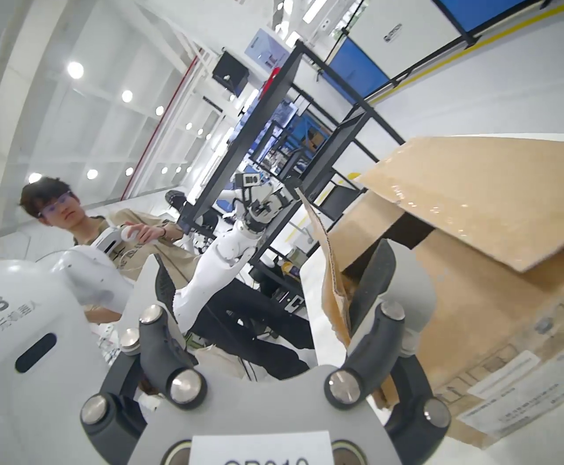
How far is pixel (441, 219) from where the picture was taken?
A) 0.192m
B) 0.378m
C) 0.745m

A)

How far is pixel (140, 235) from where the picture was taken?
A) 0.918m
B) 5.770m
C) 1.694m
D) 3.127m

A)

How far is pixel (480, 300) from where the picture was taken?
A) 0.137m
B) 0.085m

A)

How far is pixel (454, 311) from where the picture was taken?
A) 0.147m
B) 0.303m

A)

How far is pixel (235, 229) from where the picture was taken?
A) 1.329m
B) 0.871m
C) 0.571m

C)

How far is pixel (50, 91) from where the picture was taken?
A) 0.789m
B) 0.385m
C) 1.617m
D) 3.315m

D)

